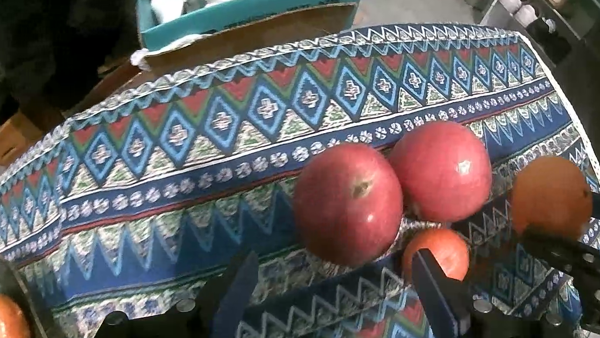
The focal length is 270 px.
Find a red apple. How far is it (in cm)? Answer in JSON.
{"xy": [348, 195], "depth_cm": 13.9}
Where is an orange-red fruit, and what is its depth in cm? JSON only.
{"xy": [551, 193], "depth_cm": 11.5}
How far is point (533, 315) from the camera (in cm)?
17.5
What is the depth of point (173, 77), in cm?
18.0
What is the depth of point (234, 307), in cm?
8.2
